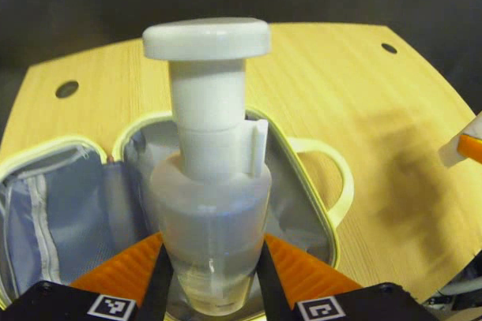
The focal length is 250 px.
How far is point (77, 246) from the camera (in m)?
0.26
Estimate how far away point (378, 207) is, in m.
0.32
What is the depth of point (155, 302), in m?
0.08
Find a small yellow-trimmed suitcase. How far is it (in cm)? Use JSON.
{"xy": [63, 200], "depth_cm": 29.8}
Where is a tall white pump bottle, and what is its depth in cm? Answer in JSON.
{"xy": [211, 182], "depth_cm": 8.6}
